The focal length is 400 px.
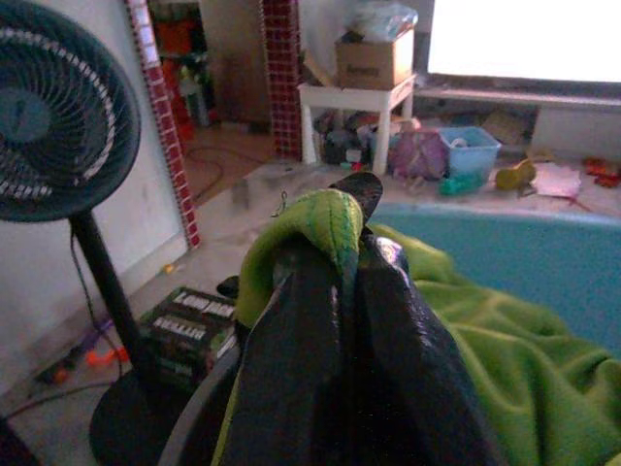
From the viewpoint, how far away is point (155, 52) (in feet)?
3.798

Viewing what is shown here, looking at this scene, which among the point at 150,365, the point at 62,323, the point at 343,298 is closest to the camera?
the point at 343,298

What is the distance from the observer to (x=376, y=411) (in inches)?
2.41

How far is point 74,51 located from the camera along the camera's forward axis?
49.3 centimetres

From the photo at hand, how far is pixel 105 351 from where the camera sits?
1.056 metres

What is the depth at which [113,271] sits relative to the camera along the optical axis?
746 mm

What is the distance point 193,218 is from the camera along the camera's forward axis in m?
1.445

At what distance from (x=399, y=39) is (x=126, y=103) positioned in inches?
62.60

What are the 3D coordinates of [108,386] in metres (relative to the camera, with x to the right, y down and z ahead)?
(-0.512, 0.383, 0.983)

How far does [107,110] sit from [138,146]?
0.063 m

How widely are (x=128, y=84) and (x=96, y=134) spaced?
7.8 centimetres

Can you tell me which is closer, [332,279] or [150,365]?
[332,279]

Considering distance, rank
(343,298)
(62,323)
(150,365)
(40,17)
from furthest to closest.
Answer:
1. (62,323)
2. (150,365)
3. (40,17)
4. (343,298)

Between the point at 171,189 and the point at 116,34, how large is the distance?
1.602 feet

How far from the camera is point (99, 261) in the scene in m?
0.715

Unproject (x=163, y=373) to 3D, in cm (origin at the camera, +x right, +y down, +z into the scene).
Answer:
(-35.5, 33.1, 93.5)

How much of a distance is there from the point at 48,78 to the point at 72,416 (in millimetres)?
787

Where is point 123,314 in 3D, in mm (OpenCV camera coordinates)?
(-373, 158, 775)

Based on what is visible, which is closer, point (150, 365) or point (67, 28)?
point (67, 28)

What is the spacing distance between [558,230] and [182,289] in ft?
2.993

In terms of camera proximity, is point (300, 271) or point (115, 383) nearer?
point (300, 271)

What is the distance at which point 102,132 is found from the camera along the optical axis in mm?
524

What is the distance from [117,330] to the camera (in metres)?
0.791
